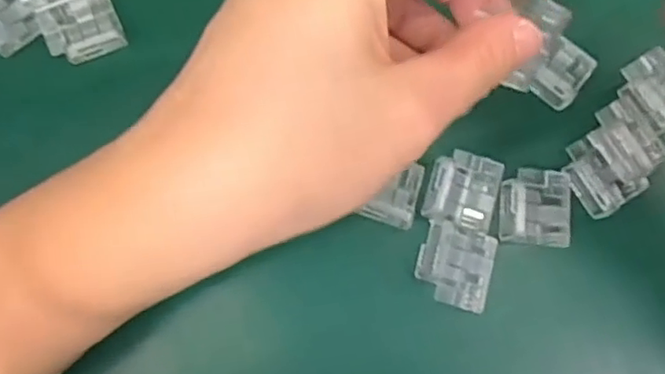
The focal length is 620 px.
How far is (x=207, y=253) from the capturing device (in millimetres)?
151

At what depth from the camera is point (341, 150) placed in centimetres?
14.8

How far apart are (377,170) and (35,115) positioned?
0.160 meters

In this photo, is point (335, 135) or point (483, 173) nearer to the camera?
point (335, 135)

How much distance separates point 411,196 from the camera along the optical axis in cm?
23.9

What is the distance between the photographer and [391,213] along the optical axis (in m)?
0.233

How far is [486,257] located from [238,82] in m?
0.131

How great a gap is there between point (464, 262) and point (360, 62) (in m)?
0.116

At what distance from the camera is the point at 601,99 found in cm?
25.1

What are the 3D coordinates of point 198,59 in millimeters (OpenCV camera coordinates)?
(-34, -32, 154)

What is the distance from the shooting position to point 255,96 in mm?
148

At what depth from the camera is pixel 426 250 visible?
0.238 m

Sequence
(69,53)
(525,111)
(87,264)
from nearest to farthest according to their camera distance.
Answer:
1. (87,264)
2. (69,53)
3. (525,111)

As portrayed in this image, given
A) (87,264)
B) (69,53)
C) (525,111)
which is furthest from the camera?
(525,111)

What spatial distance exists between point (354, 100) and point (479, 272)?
4.55 inches

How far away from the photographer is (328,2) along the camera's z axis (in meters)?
0.140

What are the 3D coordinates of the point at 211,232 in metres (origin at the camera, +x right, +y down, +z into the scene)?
(-0.030, 0.011, 0.151)

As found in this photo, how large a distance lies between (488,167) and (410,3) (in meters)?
0.078

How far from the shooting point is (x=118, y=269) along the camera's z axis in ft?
0.478

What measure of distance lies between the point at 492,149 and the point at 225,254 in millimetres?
140

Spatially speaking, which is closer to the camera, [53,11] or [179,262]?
[179,262]

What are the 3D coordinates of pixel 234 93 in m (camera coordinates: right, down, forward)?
(-0.024, -0.023, 0.149)

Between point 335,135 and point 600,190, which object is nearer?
point 335,135
